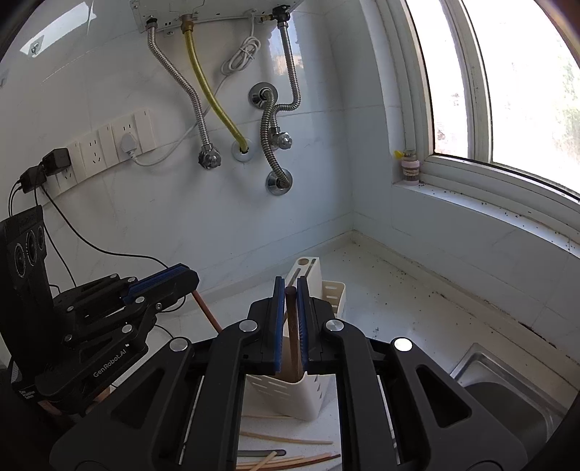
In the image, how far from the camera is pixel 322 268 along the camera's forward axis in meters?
0.595

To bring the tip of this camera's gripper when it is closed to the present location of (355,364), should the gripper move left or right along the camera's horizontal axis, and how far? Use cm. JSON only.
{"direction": "right", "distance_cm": 1.9}

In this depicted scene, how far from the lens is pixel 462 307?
0.352 m

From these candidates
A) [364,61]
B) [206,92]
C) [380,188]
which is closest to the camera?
[206,92]

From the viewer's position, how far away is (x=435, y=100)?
0.365m

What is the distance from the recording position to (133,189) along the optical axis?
1.234ft

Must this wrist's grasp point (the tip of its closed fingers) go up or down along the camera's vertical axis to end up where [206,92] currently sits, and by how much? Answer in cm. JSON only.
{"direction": "up", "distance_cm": 29.1}

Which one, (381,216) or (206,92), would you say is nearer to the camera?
(206,92)

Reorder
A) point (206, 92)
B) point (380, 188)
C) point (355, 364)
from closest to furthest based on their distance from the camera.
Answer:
1. point (355, 364)
2. point (206, 92)
3. point (380, 188)

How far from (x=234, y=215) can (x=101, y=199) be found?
0.315 m

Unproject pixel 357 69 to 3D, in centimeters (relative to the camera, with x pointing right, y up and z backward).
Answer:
(16.5, 38.2, -41.3)

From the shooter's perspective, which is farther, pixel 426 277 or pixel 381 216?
pixel 381 216

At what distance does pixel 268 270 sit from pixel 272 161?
0.975 ft

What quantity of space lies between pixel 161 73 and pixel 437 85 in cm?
59.4

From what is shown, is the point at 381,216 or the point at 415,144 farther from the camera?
the point at 381,216

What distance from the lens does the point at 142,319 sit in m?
0.103

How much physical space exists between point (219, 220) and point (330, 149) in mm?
333

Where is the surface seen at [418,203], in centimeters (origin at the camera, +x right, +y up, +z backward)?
(28.3, 5.6, -42.7)

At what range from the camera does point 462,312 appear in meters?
0.344

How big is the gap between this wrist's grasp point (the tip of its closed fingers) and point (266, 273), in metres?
0.466

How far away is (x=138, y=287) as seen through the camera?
134 mm

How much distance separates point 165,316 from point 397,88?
0.809 meters

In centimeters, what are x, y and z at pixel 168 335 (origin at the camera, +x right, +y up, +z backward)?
(-29.2, -26.0, -44.1)

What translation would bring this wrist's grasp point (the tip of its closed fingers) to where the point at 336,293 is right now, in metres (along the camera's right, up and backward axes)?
(0.079, -0.071, -0.227)

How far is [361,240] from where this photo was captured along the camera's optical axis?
0.650 meters

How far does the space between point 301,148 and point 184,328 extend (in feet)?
1.720

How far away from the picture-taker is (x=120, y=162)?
338 millimetres
